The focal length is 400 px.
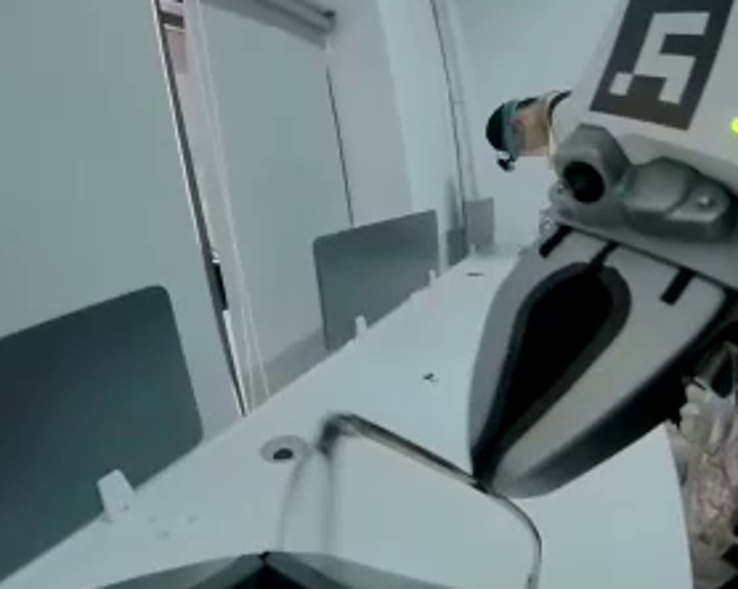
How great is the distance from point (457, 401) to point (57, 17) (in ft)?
3.026

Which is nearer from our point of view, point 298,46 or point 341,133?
point 298,46

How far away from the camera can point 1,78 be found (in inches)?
16.44

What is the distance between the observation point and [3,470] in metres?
0.266

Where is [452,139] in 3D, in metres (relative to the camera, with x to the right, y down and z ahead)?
(0.460, -0.831, 2.188)

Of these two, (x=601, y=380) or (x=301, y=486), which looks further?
(x=301, y=486)

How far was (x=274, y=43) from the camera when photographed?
1.097 metres

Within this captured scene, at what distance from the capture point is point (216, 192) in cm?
91.4

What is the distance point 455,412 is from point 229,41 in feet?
3.294

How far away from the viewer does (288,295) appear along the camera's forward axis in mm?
1093

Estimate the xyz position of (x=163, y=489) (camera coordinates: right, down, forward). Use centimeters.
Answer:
(-26.0, 25.1, 43.0)

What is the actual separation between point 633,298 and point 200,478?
506mm

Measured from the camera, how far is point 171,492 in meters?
0.428

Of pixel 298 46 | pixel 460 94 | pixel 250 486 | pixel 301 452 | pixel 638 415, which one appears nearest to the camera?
pixel 638 415

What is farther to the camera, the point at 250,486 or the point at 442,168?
the point at 442,168

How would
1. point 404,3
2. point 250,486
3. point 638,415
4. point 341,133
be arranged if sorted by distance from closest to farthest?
point 638,415 → point 250,486 → point 341,133 → point 404,3

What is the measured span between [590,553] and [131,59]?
994 millimetres

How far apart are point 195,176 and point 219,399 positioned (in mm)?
537

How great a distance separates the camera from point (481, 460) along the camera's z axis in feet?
0.489

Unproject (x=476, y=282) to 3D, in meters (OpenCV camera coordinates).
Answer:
(0.369, -0.045, 1.419)

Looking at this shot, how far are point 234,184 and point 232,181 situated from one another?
0.036ft

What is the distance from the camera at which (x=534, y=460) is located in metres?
0.133

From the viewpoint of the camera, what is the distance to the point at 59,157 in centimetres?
50.9
